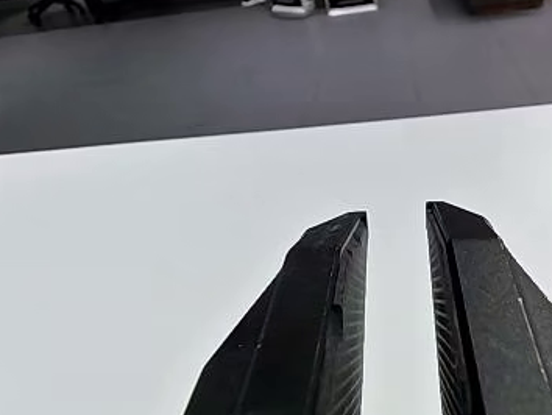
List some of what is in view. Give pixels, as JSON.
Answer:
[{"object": "grey floor", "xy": [242, 67]}]

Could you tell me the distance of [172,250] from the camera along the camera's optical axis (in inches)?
14.88

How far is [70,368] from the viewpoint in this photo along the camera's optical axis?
0.312 meters

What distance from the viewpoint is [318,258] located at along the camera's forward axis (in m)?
0.077

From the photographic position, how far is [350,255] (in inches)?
3.05

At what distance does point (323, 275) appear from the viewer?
72mm

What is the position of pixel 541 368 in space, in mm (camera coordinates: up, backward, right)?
(-20, -54, 32)

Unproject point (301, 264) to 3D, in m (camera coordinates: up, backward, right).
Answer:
(-0.009, -0.076, 0.004)

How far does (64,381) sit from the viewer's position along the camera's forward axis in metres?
0.305

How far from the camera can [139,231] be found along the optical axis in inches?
16.04

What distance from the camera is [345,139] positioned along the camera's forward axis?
1.460 ft
